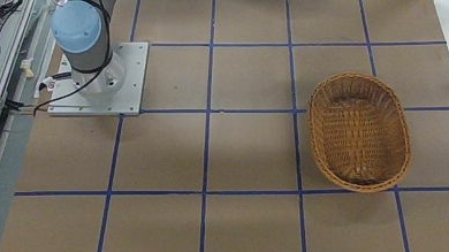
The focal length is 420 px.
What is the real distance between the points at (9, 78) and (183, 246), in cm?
160.2
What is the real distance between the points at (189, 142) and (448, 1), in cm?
105.2
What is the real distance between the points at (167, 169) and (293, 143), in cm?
33.5
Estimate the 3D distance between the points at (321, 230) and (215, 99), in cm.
46.2
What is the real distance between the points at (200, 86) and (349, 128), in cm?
43.3
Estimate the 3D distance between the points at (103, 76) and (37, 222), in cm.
40.6
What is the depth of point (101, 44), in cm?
107.6
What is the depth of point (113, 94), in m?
1.192
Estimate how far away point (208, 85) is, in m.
1.224
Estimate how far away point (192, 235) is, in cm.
101.0
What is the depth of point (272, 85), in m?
1.225
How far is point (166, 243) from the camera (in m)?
1.002
